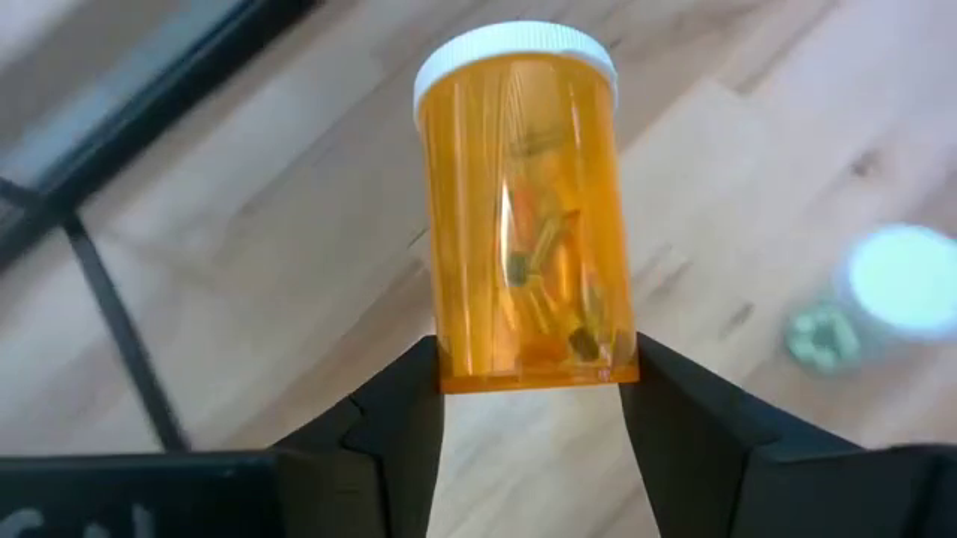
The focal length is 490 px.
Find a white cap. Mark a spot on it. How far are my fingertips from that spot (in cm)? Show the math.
Where the fingertips would meet: at (528, 357), depth ≈ 11.0 cm
White cap: at (902, 263), depth ≈ 11.2 cm
Ahead = object depth - fingertip depth = 11.2 - 11.0 = 0.2 cm
Right of the fingertips ≈ 8.8 cm
Down from the fingertips ≈ -2.1 cm
Straight-line distance = √(ahead² + right² + down²) = √(0.2² + 8.8² + (-2.1)²) = 9.0 cm
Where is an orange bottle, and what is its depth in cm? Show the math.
Position in the image: (516, 90)
Edges: (431, 212), (617, 198)
Size in pixels = √((617 - 431)² + (212 - 198)²) = 187 px
Physical size ≈ 3.8 cm
Distance from the camera = focal length × physical size / size in pixels = 490 × 3.8 / 187 = 10.0 cm
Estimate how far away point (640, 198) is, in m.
0.20
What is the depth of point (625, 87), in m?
0.22
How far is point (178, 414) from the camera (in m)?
0.23
